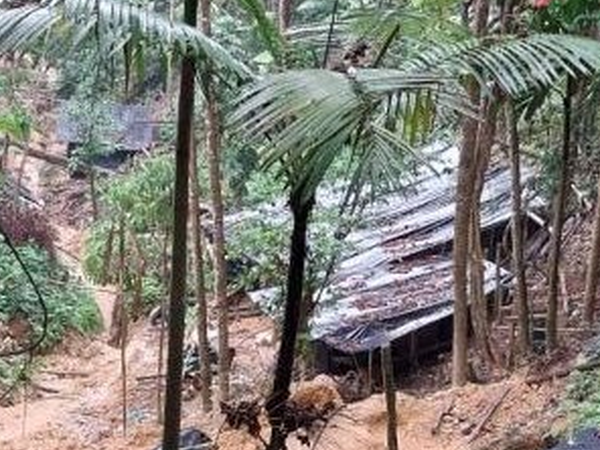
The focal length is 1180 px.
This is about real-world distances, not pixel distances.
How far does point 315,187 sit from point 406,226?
11943 mm

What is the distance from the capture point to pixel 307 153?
356 centimetres

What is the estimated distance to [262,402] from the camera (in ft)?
13.6

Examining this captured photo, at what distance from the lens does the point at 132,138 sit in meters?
22.5

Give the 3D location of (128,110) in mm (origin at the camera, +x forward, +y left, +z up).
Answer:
(22270, 3258, 2152)

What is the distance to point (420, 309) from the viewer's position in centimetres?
1343

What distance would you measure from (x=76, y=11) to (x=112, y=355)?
13.3 m

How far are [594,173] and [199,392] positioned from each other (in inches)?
182

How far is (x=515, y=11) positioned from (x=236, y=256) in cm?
593

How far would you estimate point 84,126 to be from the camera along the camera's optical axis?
22650 mm

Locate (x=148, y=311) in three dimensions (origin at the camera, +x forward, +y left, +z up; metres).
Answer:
(16.61, 2.16, -1.23)

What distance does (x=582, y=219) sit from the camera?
45.8 feet

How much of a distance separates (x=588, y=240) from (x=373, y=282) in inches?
98.2

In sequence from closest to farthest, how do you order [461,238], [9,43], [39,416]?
[9,43] < [461,238] < [39,416]

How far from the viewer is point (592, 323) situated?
36.6ft

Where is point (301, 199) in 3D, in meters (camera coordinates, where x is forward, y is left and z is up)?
(3.76, 0.00, 0.08)

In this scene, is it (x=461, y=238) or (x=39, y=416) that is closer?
(x=461, y=238)

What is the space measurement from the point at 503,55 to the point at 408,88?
2.09 ft

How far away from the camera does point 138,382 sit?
1420 cm

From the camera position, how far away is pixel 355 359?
1335cm

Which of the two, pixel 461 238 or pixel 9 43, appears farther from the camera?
pixel 461 238

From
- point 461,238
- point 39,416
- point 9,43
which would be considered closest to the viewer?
point 9,43
